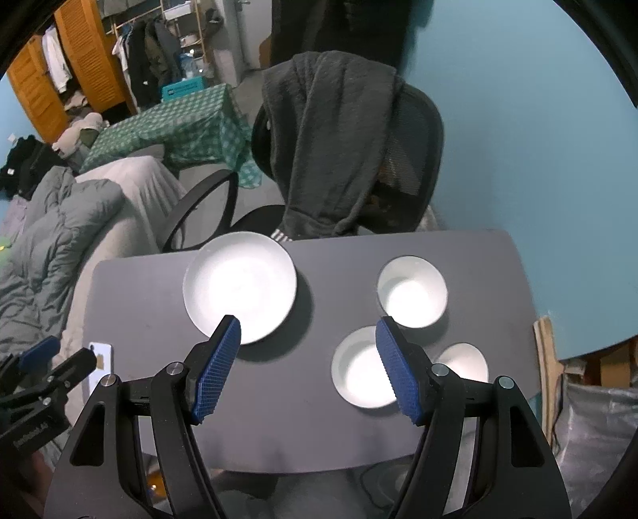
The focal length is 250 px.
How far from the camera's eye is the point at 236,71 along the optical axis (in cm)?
176.8

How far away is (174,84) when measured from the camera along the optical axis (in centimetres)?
127.0

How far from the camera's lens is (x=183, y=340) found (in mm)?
342

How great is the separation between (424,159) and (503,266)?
27.4 cm

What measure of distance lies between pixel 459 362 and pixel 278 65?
643mm

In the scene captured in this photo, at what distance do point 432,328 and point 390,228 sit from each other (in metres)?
0.272

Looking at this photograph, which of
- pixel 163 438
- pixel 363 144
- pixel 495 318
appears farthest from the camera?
pixel 363 144

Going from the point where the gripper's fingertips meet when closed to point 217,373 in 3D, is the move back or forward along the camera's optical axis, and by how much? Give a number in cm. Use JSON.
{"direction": "back", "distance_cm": 4.8}

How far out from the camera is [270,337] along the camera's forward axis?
0.347 m

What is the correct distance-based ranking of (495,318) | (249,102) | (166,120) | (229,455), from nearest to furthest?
(229,455), (495,318), (166,120), (249,102)

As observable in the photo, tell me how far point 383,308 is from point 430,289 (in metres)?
0.081

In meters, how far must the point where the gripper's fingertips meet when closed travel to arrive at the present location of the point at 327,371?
0.234

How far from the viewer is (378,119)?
15.25 inches

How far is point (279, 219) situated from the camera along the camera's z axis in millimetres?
683

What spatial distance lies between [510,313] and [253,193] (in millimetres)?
1286

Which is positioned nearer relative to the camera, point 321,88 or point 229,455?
point 229,455

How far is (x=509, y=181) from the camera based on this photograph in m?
0.393

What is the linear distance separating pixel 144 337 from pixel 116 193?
2.275 ft

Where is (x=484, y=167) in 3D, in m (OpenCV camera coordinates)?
(0.437, -0.228, 0.468)

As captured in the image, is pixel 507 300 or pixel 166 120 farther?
pixel 166 120

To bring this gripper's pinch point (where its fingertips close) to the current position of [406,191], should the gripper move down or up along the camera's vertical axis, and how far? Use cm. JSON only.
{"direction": "up", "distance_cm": 17.0}

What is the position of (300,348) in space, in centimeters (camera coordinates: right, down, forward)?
(-1.2, 12.9, 34.1)

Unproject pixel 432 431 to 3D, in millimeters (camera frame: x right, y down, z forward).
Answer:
(34, 47, 49)

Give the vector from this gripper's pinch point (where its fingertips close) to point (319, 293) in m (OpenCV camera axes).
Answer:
(0.016, 0.016, 0.247)

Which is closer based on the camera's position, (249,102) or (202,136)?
(202,136)

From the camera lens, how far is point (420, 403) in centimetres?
6.3

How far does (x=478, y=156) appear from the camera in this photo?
0.481 m
